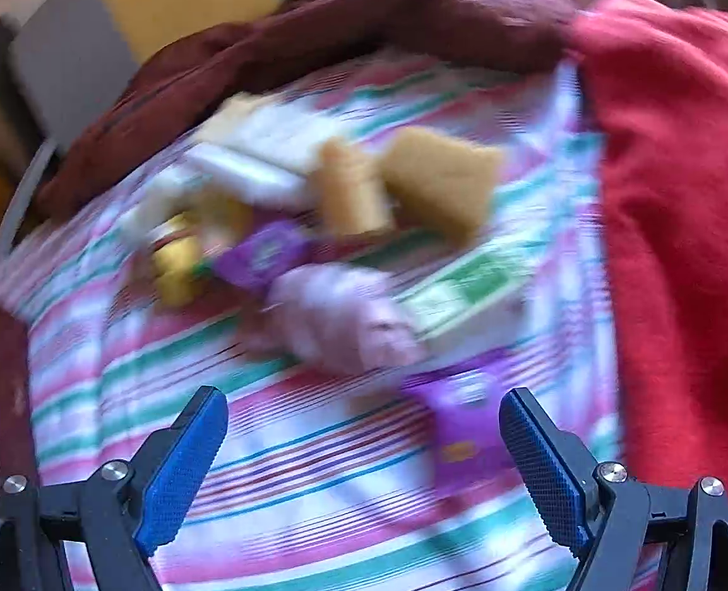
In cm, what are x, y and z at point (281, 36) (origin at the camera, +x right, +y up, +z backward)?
(-9.2, 28.6, -35.4)

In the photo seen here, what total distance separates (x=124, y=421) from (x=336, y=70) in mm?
419

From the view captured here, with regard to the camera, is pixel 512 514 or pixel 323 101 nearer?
pixel 512 514

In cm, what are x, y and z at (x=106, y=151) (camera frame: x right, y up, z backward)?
(-31.4, 17.3, -37.2)

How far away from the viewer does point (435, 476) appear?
185 mm

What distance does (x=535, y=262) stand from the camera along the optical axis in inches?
9.17

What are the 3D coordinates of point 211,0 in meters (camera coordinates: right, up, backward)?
(-0.354, 0.677, -0.652)

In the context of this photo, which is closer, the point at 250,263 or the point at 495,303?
the point at 495,303

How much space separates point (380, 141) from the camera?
323 millimetres

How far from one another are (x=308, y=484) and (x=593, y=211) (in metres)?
0.249

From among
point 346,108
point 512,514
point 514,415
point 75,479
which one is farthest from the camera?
point 346,108

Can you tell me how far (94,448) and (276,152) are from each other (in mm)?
288

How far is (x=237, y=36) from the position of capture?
17.70 inches

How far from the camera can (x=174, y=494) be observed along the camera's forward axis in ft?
0.240

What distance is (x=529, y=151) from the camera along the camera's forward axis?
10.88 inches

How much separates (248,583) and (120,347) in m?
0.214

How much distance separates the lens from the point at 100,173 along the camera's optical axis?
1.270 feet

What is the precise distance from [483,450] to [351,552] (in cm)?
9.1

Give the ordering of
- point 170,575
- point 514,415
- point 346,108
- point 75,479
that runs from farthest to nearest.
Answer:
1. point 346,108
2. point 75,479
3. point 170,575
4. point 514,415

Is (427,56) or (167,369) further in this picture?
(427,56)

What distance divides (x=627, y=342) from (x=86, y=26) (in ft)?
3.792

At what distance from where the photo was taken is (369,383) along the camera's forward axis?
0.731 ft

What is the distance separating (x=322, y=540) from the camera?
0.600 feet
